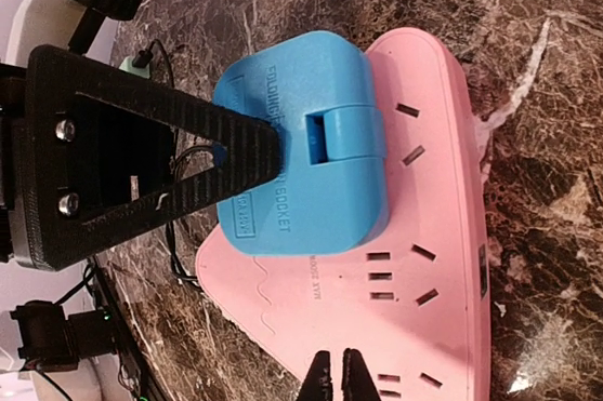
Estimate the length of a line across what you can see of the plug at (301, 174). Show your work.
Physical size ~ 6.5 cm
Edges: (296, 36), (304, 256)
Size in the image = sqrt((304 - 296)**2 + (256 - 36)**2) = 220 px
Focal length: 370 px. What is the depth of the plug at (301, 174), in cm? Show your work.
Depth = focal length * physical size / size in the image = 370 * 6.5 / 220 = 10.9 cm
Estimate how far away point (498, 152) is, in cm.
11.9
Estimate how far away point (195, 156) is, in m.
0.249
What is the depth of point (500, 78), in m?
0.117
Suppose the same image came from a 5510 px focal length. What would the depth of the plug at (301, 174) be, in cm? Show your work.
Depth = focal length * physical size / size in the image = 5510 * 6.5 / 220 = 162.8 cm
